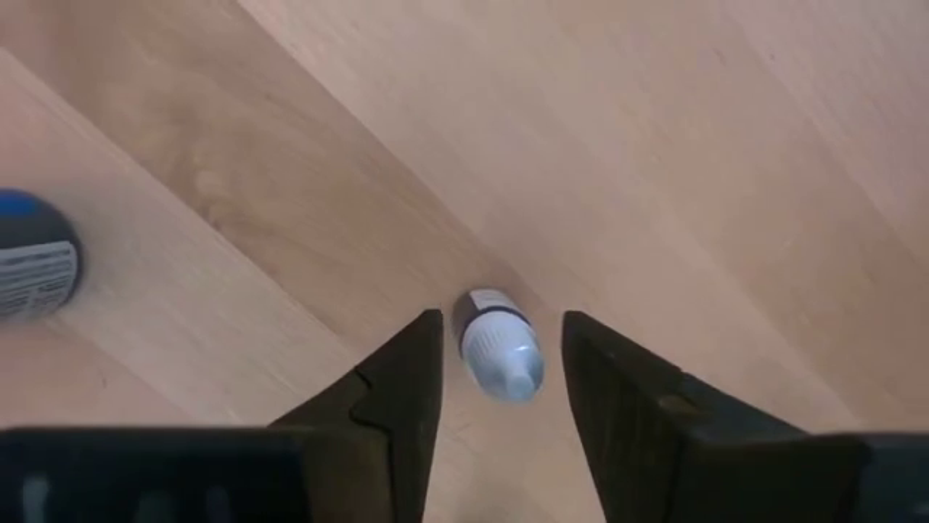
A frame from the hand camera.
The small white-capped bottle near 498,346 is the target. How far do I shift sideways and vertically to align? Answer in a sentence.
The alignment correction needed for the small white-capped bottle near 498,346 in the gripper's own frame is 2 mm to the left and 3 mm down.

